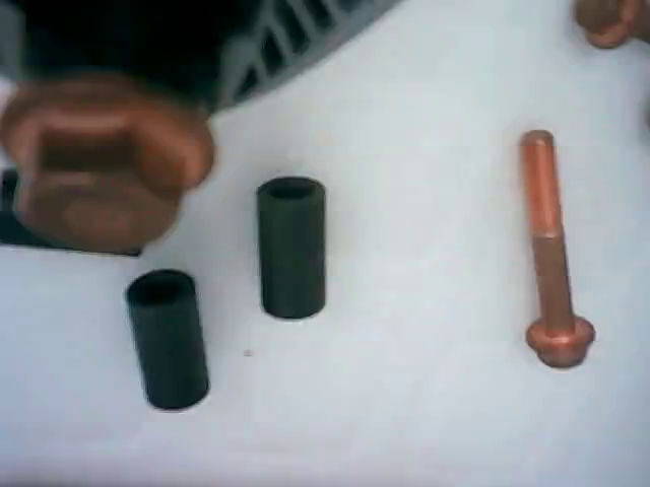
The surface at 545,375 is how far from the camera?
~20.5 centimeters.
